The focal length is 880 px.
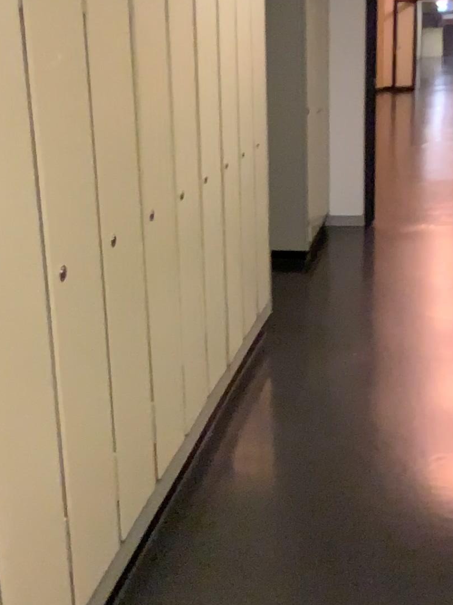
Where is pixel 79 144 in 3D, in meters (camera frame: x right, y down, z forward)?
(-0.32, -0.34, 1.91)

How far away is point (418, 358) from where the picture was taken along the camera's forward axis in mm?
3951

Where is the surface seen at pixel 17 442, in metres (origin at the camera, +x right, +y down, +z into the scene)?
(-0.39, 0.26, 1.68)

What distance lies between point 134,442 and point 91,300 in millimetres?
538

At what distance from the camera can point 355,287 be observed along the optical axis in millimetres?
4938

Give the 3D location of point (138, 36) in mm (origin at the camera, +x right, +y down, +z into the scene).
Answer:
(-227, -682, 2235)

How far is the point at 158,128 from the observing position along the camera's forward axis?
2.43 metres

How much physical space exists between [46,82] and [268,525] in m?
1.55

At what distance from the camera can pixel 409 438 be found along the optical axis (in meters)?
3.23

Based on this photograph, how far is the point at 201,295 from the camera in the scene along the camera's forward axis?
3010mm

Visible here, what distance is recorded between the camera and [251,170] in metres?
3.72

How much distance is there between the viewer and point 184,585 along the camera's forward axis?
2.44m

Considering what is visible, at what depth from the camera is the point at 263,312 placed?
4.19 meters

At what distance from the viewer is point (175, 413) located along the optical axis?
2.80 meters
